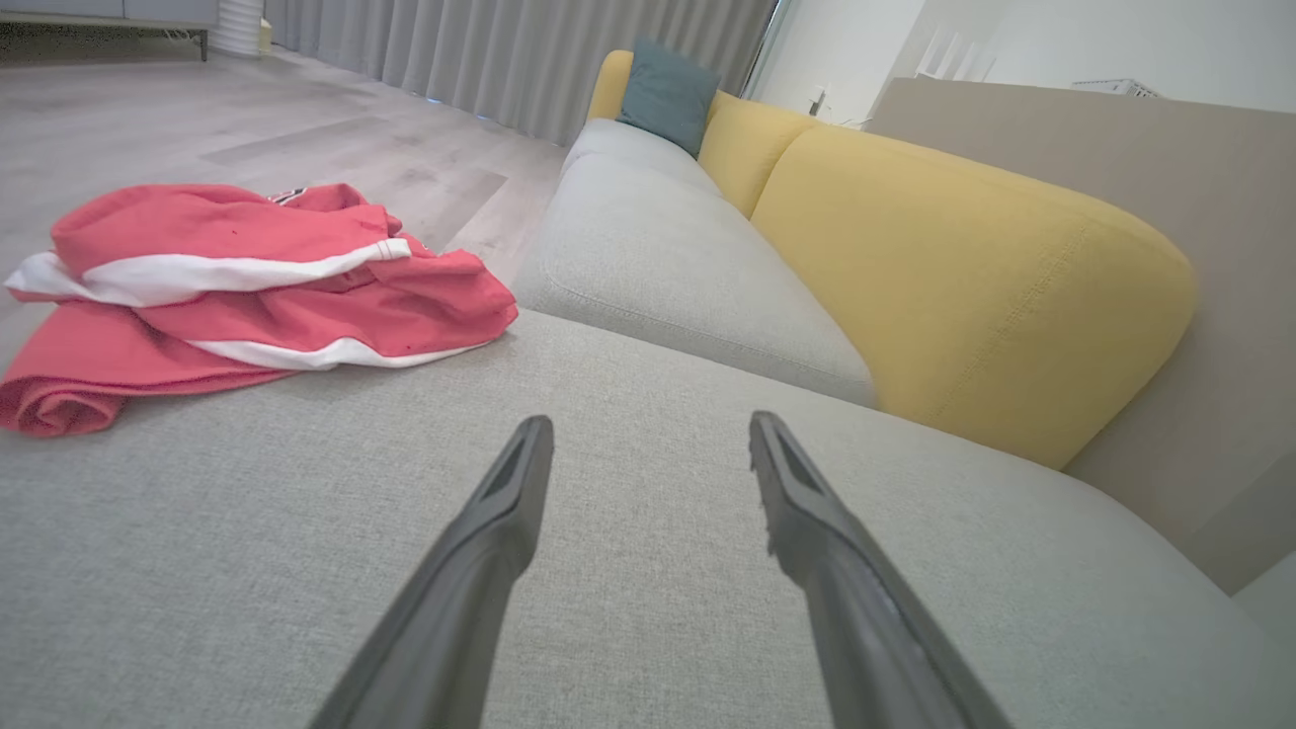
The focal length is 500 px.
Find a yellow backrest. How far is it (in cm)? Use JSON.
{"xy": [1005, 292], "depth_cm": 65.2}
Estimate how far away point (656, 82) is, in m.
2.472
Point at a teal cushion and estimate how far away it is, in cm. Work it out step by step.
Location: (672, 87)
Endpoints: (629, 78), (706, 115)
Apparent size = sqrt((706 - 629)**2 + (115 - 78)**2) = 85 px
Actual size ~ 42.9 cm
Distance from the camera = focal length * actual size / apparent size = 500 * 42.9 / 85 = 252.4 cm
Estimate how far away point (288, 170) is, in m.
1.468
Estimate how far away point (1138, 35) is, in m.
1.115
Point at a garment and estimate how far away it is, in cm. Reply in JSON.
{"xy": [227, 290], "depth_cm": 27.6}
